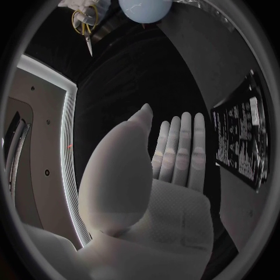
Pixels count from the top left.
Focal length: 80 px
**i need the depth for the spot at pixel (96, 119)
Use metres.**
about 0.884 metres

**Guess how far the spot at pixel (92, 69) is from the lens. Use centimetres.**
about 105.0 centimetres

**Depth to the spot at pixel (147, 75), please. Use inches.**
about 25.7 inches

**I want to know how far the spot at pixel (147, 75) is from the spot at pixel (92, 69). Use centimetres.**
about 113.9 centimetres

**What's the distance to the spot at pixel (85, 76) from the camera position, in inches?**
about 44.6 inches

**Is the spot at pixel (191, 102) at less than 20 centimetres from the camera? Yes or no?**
no

